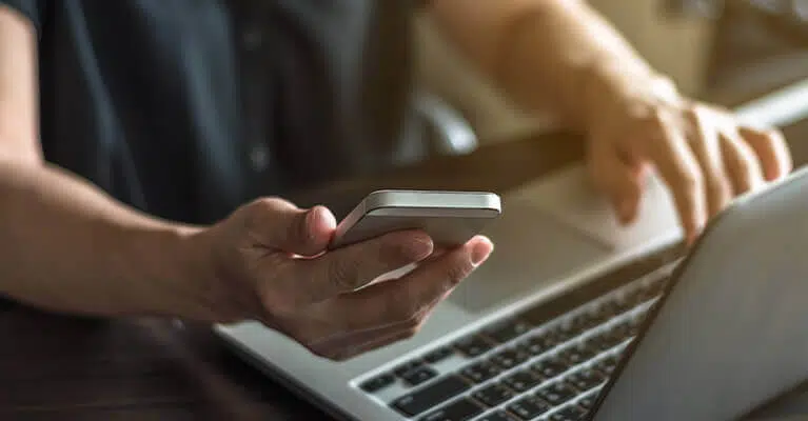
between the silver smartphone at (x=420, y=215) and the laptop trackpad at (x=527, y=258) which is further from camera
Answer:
The laptop trackpad.
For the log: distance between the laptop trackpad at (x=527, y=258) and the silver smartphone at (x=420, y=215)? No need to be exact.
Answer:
~27 centimeters.
